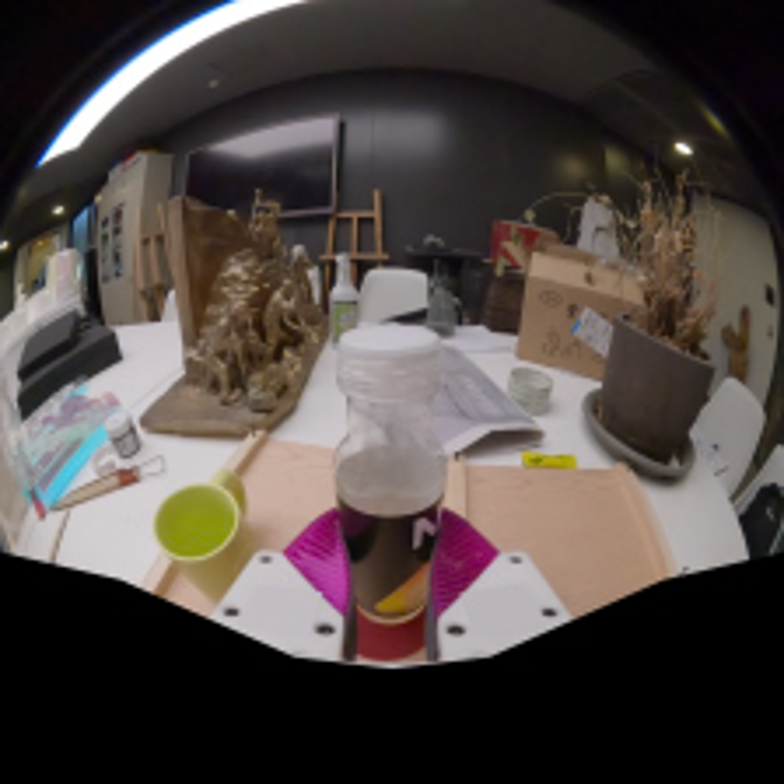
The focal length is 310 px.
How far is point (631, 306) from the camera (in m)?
0.531
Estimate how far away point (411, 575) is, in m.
0.118
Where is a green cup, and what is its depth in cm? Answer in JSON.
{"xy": [201, 530], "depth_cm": 21.6}
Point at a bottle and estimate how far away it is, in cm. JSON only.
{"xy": [390, 463], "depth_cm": 9.7}
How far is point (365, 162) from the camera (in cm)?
184.4
